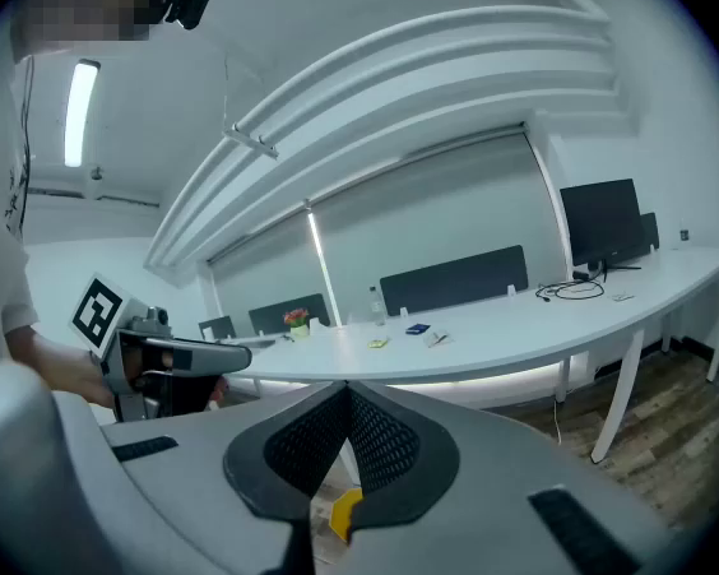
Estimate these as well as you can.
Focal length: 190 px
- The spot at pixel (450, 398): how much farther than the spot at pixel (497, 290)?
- 277mm
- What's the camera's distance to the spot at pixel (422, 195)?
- 1223mm
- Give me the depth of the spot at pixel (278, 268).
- 1755mm
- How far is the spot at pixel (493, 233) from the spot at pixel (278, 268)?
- 1777mm
